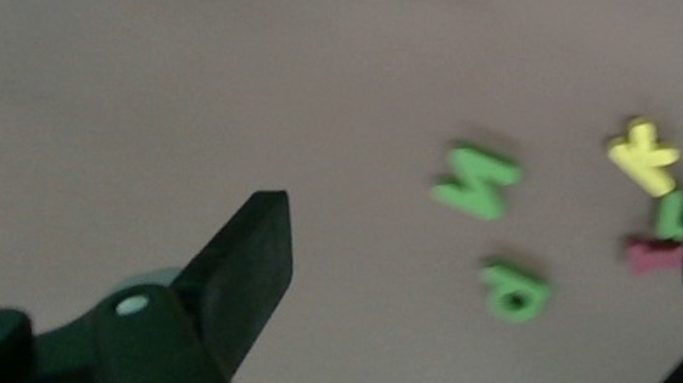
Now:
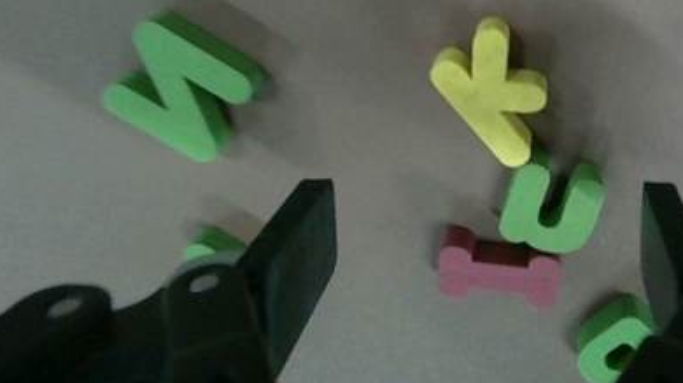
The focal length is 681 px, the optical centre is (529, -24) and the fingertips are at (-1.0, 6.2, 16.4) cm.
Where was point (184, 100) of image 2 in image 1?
[479, 187]
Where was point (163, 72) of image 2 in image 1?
[467, 174]
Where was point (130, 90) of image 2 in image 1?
[448, 186]
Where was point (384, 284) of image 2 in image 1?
[595, 275]
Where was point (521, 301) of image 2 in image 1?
[673, 274]
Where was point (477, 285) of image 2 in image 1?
[650, 266]
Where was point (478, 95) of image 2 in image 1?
[635, 160]
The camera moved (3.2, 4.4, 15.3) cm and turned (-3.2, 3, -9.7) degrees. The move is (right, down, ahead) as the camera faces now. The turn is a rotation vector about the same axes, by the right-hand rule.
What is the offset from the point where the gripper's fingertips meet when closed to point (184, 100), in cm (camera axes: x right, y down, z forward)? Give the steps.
Same point in image 1: (479, 187)
Lens distortion: small
With the camera's turn undone = (479, 187) rotated by (3.2, -3, 9.7) degrees = (413, 133)
Parallax in x = 413 - 184 = 229 px
Pixels from centre = 413 - 529 = -116 px
Depth = (focal length * move right - pixels from centre * move ahead) / parallax = (681 * 3.2 - (-116) * 15.3) / 229 = (2179.2 - (-1774.8)) / 229 = 3954 / 229 = 17.3 cm
Right of the camera = (x - centre x) * depth / focal length = (184 - 529) * 17.3 / 681 = -8.8 cm
Down from the camera = (y - centre y) * depth / focal length = (100 - (-24)) * 17.3 / 681 = 3.2 cm
Offset = (right, down, depth) - fingertips = (-8.8, 3.2, 17.3) - (-1.0, 6.2, 16.4) = (-7.8, -3.0, 0.9) cm
Would the fingertips close on that exact spot? no
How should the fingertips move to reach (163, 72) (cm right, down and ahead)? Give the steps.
Same point in image 1: (467, 174)
Lens distortion: small
With the camera's turn undone = (467, 174) rotated by (3.2, -3, 9.7) degrees = (403, 119)
Parallax in x = 403 - 163 = 240 px
Pixels from centre = 403 - 529 = -126 px
Depth = (focal length * move right - pixels from centre * move ahead) / parallax = (681 * 3.2 - (-126) * 15.3) / 240 = (2179.2 - (-1927.8)) / 240 = 4107 / 240 = 17.1 cm
Right of the camera = (x - centre x) * depth / focal length = (163 - 529) * 17.1 / 681 = -9.2 cm
Down from the camera = (y - centre y) * depth / focal length = (72 - (-24)) * 17.1 / 681 = 2.4 cm
Offset = (right, down, depth) - fingertips = (-9.2, 2.4, 17.1) - (-1.0, 6.2, 16.4) = (-8.2, -3.8, 0.7) cm
Would the fingertips close on that exact spot? no
